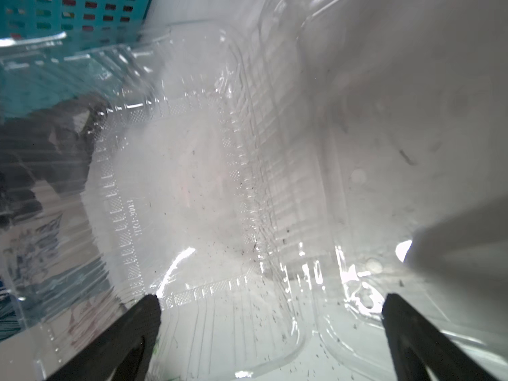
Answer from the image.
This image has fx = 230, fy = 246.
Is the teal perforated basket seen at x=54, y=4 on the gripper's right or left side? Left.
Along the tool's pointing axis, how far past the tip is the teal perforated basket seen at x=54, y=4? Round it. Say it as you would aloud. Fourteen centimetres.
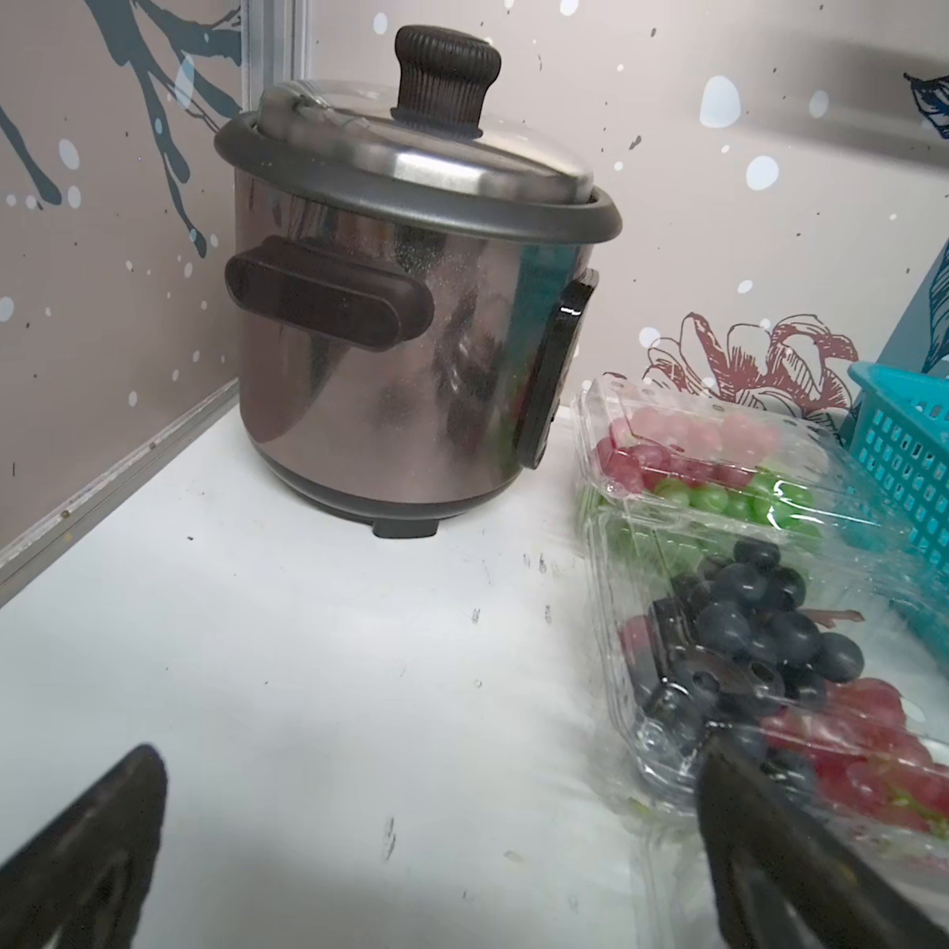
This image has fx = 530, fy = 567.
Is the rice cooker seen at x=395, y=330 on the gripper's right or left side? Left.
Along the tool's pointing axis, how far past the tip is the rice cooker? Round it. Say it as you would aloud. Fourteen centimetres.
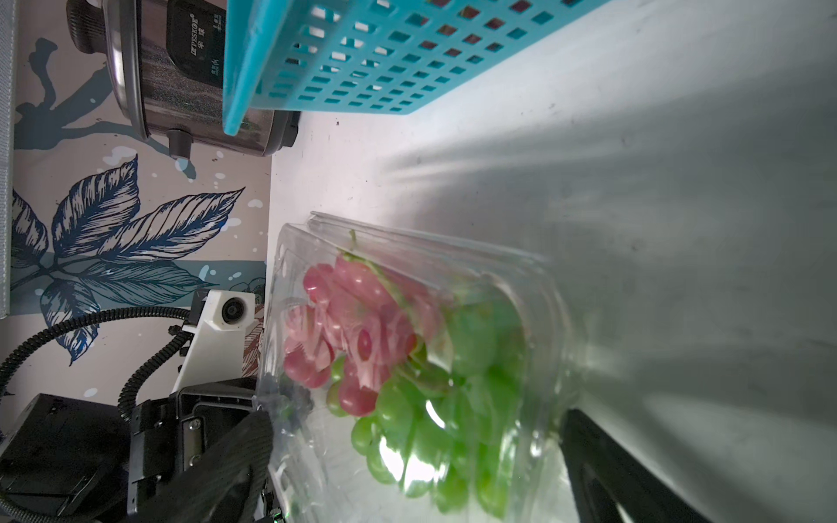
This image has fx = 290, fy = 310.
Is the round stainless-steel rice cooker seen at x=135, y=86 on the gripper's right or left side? Left.
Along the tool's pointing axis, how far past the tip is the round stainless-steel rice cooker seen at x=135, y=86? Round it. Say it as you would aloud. Twenty-eight centimetres.
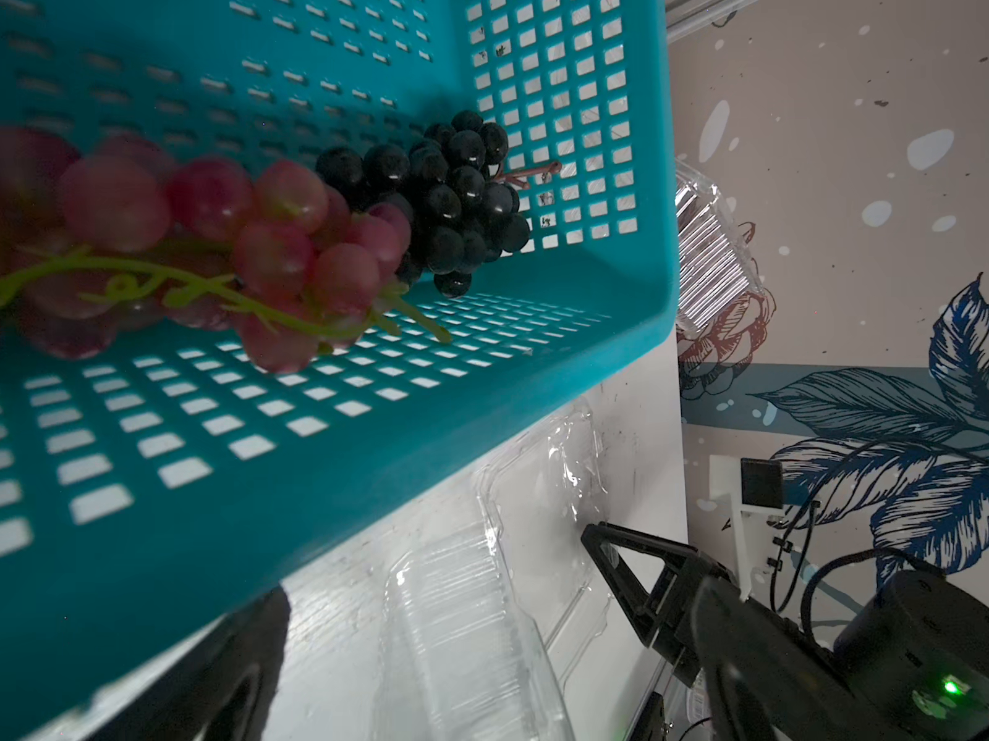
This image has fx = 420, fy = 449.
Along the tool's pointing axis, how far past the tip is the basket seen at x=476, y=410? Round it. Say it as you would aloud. Two centimetres.
